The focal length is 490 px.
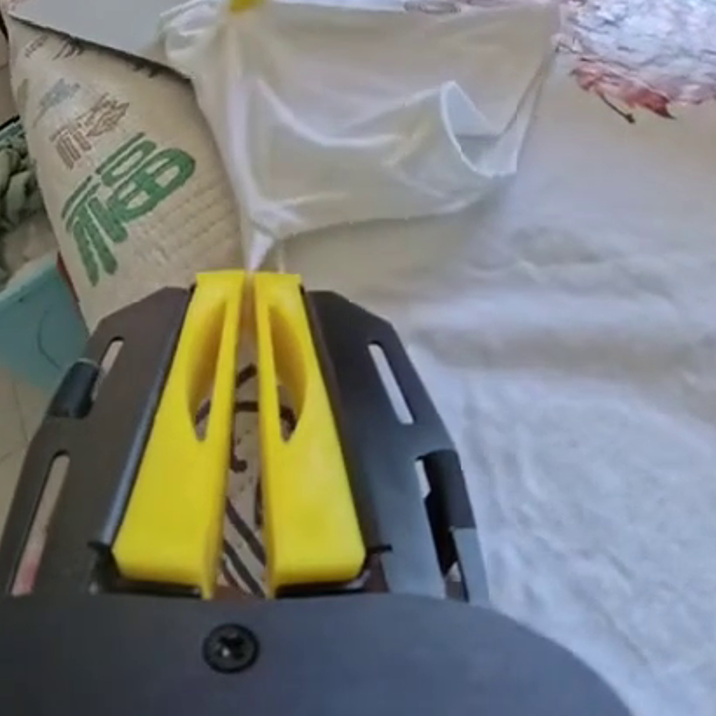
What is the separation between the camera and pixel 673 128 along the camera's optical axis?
0.708 feet

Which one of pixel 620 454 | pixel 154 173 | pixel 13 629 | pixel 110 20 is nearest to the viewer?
pixel 13 629

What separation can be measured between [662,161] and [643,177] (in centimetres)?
1.9

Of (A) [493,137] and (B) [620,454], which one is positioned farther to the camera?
(A) [493,137]

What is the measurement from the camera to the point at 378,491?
76mm

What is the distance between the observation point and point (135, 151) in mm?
303

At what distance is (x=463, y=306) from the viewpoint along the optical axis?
18.9 cm

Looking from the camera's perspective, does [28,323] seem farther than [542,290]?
Yes

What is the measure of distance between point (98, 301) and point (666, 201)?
0.994 ft

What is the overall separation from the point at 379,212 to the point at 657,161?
14.0 centimetres

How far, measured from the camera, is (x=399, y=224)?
0.222 metres

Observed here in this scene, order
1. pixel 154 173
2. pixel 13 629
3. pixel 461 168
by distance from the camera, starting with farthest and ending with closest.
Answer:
1. pixel 154 173
2. pixel 461 168
3. pixel 13 629

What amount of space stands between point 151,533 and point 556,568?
122 millimetres

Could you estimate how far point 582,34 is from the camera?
275 mm

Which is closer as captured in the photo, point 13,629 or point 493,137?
point 13,629

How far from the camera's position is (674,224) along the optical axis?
0.613 feet

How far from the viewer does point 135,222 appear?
26.1 centimetres

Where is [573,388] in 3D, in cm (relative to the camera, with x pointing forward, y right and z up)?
(16.5, 7.4, -1.2)

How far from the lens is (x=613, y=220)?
19.4 centimetres

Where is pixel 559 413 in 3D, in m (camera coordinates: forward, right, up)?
(0.162, 0.068, -0.020)

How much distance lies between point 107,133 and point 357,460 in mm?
379

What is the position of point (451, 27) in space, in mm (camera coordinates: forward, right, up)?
(287, 76, 220)

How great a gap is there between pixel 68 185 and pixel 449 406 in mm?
333
